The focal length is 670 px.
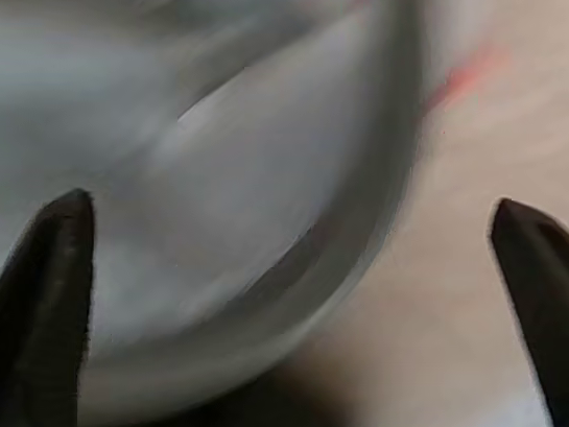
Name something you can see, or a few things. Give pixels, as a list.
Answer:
- hoop (370,220)

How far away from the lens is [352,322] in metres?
0.614

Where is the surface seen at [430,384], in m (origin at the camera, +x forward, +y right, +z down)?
(0.651, 0.140, 0.166)

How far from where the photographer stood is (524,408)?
657 millimetres

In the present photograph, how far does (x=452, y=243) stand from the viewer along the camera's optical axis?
0.541 meters

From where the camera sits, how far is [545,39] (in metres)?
0.427

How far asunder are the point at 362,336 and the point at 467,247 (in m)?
0.137

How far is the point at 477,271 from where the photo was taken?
1.823 feet

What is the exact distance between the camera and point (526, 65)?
44.0cm

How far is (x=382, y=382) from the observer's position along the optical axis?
65.8 centimetres

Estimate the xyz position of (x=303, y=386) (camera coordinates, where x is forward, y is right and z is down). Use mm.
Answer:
(671, 18, 175)

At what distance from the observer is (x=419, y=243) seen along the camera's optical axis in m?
0.545
